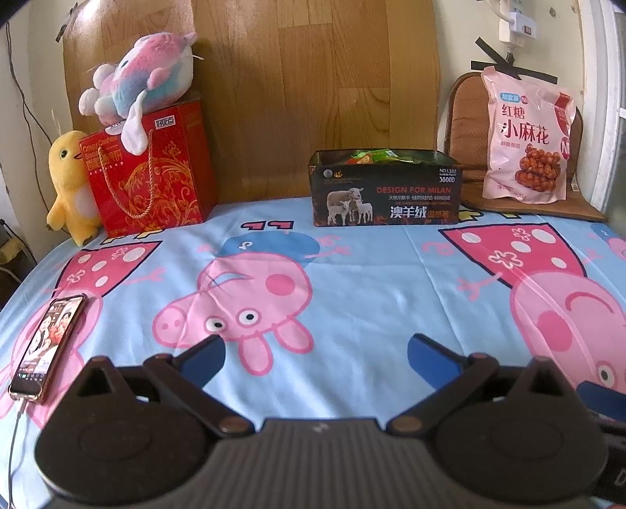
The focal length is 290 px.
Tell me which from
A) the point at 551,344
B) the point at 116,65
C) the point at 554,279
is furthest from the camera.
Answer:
the point at 116,65

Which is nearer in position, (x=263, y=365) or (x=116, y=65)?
(x=263, y=365)

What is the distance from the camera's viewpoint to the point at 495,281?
0.258 m

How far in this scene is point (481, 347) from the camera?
198mm

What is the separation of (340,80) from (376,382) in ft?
1.444

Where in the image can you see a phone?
(49, 347)

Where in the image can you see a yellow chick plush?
(71,184)

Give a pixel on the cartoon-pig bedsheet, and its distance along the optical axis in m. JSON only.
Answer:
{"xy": [352, 282], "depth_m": 0.277}

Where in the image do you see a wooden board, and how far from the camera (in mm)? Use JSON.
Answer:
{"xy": [313, 90], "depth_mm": 415}

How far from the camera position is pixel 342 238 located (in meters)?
0.349

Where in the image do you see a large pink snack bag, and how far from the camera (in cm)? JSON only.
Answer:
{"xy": [526, 137], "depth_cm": 35.1}

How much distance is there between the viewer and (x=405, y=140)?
47.2cm

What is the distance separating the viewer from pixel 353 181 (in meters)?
0.346

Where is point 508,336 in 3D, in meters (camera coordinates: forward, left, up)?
(0.201, -0.156, -0.056)

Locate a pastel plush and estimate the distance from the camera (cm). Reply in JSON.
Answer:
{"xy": [141, 76], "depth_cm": 27.2}

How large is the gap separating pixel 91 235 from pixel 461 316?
1.953 ft

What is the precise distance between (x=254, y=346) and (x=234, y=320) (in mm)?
38

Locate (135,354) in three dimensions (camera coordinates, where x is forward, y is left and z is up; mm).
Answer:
(214, 165, -76)

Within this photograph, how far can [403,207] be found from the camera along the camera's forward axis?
0.359 metres

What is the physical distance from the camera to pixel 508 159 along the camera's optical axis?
0.386m

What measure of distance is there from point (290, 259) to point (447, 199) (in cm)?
21.6

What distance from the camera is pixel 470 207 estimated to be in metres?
0.411

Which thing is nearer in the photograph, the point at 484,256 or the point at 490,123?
the point at 484,256
